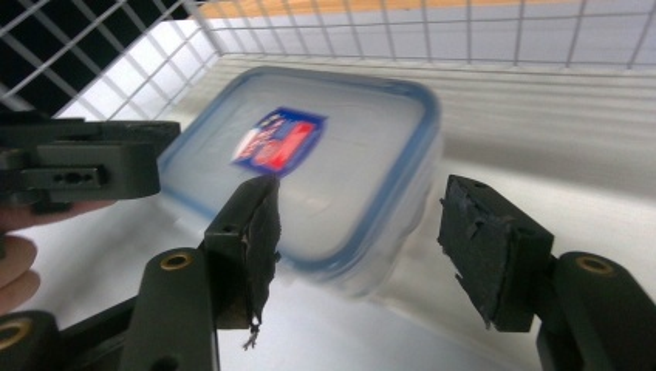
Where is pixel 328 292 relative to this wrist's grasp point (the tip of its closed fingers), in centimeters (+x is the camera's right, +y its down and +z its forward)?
(-0.8, 4.5, 5.5)

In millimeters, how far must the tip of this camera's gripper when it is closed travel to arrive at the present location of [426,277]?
54

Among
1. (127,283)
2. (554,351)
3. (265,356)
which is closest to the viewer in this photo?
(554,351)

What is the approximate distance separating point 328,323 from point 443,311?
5.5 centimetres

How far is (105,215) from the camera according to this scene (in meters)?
0.267

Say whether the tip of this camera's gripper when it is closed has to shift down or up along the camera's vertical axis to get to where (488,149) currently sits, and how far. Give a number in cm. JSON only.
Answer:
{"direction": "up", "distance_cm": 2.7}

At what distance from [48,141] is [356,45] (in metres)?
0.209

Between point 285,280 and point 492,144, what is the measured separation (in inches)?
5.05

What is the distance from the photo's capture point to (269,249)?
86mm

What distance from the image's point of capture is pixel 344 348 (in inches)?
5.92

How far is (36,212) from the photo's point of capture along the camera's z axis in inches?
6.67

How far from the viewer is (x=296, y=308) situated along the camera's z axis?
16.9 cm

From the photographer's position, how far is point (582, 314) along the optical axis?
5.4 cm

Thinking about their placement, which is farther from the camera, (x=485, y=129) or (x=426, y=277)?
(x=485, y=129)

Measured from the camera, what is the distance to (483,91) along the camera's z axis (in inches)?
7.50

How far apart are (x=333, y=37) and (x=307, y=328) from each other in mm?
232

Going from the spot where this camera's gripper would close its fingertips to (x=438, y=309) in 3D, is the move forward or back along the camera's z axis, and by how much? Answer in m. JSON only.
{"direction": "forward", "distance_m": 0.022}

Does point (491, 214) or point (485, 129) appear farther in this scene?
point (485, 129)

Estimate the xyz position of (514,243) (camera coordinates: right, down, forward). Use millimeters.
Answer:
(38, 12, 68)

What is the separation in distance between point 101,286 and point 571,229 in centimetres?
27.0

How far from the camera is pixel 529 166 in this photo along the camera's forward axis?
0.155 metres

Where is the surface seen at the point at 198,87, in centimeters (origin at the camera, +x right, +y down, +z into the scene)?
(-11.8, -9.2, 30.9)

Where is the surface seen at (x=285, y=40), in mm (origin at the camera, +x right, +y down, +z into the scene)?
(-38, -133, 307)

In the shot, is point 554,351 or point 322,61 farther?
point 322,61

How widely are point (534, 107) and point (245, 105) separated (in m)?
0.151

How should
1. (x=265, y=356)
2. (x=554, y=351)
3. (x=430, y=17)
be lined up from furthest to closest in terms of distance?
(x=430, y=17) > (x=265, y=356) > (x=554, y=351)

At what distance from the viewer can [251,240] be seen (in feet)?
0.242
